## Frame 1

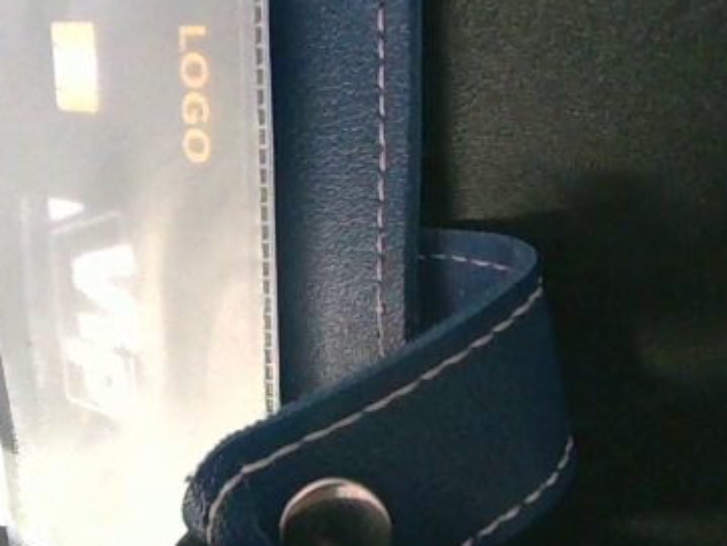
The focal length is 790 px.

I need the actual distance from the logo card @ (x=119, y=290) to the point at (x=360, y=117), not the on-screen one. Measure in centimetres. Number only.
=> 4.3
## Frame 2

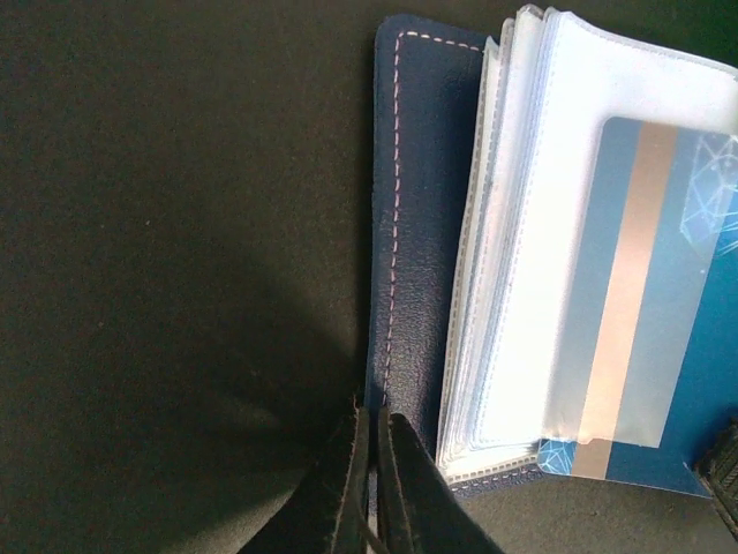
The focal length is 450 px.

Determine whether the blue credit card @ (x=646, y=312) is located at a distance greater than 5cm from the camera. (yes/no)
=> yes
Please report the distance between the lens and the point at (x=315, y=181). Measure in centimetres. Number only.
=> 8.8
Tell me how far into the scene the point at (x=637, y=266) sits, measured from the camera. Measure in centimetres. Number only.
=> 10.4
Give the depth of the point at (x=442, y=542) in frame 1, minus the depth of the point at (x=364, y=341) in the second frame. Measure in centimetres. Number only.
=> -2.3
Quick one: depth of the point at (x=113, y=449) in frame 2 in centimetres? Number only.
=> 8.0
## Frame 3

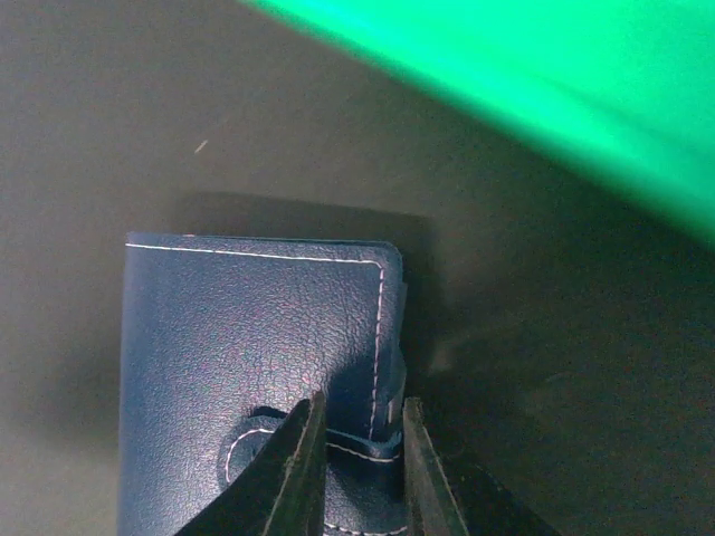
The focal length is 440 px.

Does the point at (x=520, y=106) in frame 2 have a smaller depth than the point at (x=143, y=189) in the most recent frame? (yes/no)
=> yes
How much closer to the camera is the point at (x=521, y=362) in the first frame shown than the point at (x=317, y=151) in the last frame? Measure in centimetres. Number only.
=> 3.4
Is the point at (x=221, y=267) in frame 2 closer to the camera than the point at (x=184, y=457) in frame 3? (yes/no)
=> yes
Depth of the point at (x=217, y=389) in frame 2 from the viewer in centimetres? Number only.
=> 8.6
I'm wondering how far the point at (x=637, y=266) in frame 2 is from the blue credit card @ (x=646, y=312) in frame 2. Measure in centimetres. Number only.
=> 1.1
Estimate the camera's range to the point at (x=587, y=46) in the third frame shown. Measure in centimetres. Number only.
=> 8.7
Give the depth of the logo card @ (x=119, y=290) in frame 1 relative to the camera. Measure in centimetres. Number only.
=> 10.7
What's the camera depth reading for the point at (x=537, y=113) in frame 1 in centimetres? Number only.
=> 8.0
